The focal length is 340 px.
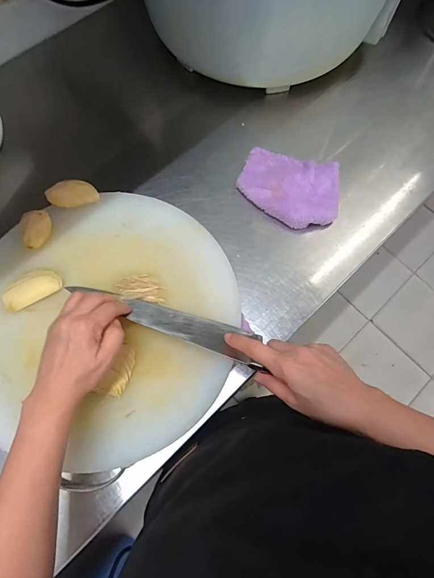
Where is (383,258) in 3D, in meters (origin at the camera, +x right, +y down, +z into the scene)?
(0.684, -0.127, 1.386)

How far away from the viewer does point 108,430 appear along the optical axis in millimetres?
399

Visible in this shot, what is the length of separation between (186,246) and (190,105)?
381 millimetres

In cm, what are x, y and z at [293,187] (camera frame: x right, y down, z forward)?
(11.5, -15.2, 50.5)

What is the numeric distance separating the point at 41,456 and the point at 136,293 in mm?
210

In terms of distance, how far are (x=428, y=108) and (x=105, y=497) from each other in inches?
29.41

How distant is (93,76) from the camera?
68.6cm

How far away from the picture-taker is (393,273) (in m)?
1.352

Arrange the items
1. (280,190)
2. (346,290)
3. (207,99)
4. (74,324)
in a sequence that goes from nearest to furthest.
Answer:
1. (74,324)
2. (280,190)
3. (207,99)
4. (346,290)

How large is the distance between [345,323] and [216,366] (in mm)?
996

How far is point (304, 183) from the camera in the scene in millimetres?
522

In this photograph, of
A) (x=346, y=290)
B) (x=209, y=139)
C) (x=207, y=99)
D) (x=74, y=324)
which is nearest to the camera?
(x=74, y=324)

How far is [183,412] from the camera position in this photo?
0.417 meters

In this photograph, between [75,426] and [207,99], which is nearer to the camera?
[75,426]

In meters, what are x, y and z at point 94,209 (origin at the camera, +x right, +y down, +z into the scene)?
(-0.178, -0.116, 0.492)

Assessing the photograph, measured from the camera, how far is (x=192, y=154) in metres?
0.560

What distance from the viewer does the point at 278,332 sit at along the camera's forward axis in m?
0.461

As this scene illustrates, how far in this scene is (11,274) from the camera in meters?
0.457

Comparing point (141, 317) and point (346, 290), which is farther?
point (346, 290)

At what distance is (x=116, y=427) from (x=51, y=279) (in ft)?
0.693

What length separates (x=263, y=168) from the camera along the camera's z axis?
0.527 meters

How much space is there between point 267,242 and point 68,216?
29.2 centimetres

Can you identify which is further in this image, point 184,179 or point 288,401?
point 184,179
